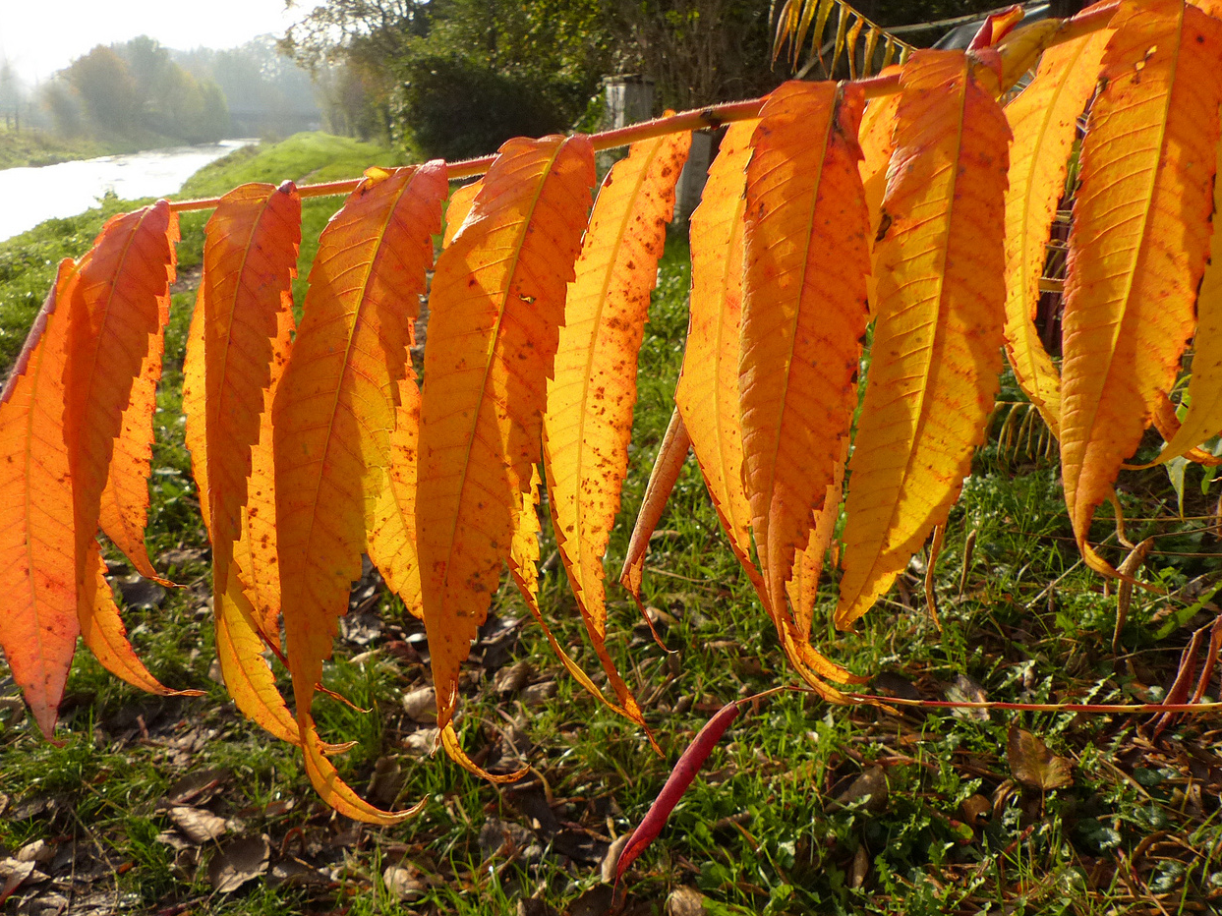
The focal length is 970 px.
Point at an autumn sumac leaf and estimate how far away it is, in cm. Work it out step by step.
Location: (347, 422)
Endpoints: (314, 783), (381, 178)
Size in the image = √((381 − 314)² + (783 − 178)²) = 609 px
Actual size ≈ 11.0 cm
Depth = focal length × actual size / size in the image = 970 × 11.0 / 609 = 17.5 cm
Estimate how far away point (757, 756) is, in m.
0.220
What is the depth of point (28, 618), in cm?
17.8
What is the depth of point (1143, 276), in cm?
17.3
